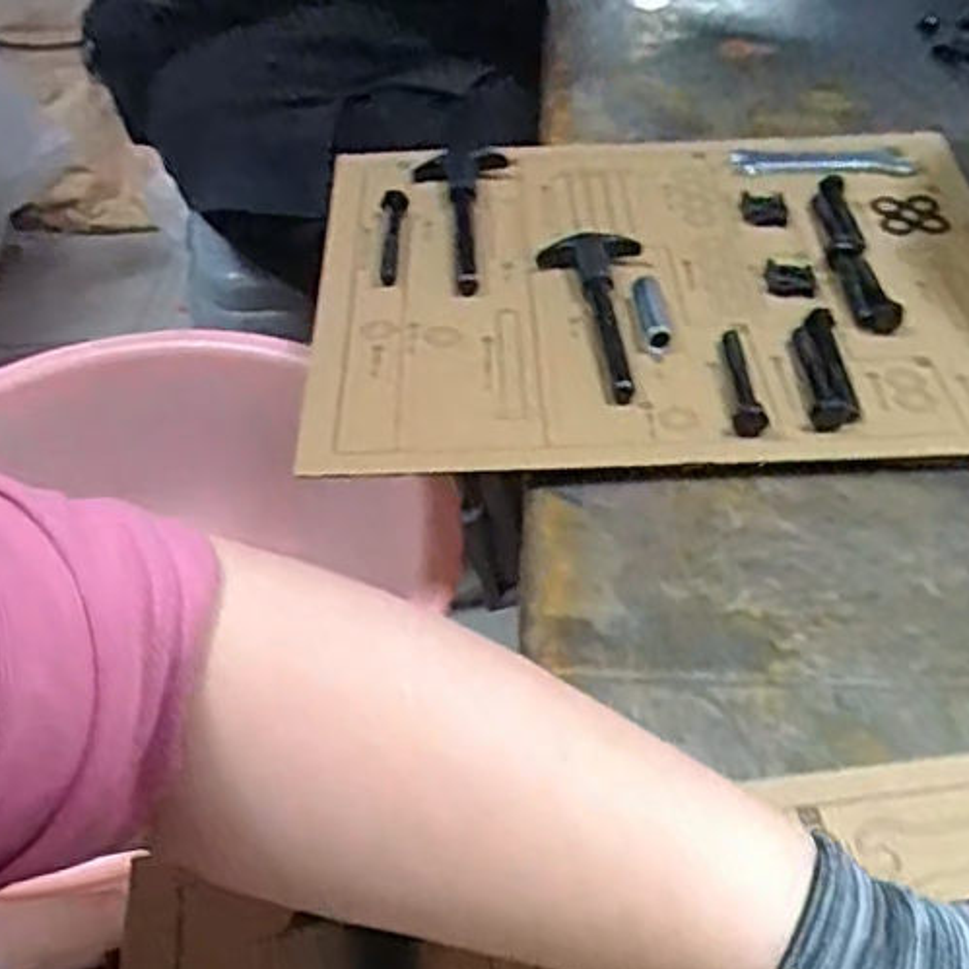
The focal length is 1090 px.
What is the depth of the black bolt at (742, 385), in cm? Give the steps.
Endpoints: (723, 333), (759, 436)
Real size ≈ 5.2 cm
Size in the image = sqrt((759 - 723)^2 + (436 - 333)^2) = 109 px
Depth = focal length * real size / size in the image = 1090 * 5.2 / 109 = 52.0 cm
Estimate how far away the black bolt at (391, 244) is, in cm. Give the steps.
Endpoints: (397, 190), (382, 286)
Real size ≈ 5.5 cm
Size in the image = sqrt((397 - 382)^2 + (286 - 190)^2) = 97 px
Depth = focal length * real size / size in the image = 1090 * 5.5 / 97 = 61.8 cm
